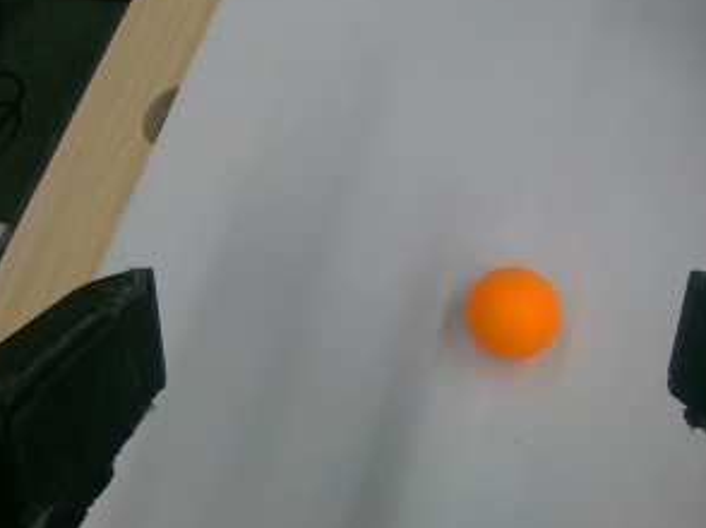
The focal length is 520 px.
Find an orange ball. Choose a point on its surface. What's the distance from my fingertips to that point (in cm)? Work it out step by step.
Where the fingertips would meet: pixel (414, 286), depth ≈ 11.4 cm
Orange ball: pixel (512, 306), depth ≈ 21.5 cm
Forward = object depth − fingertip depth = 21.5 − 11.4 = 10.1 cm
Right of the fingertips ≈ 4.9 cm
Down from the fingertips ≈ 1.5 cm
Distance = √(forward² + right² + down²) = √(10.1² + 4.9² + 1.5²) = 11.3 cm
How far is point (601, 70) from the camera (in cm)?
28.3
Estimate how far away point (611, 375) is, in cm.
23.4
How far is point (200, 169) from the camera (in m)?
0.319
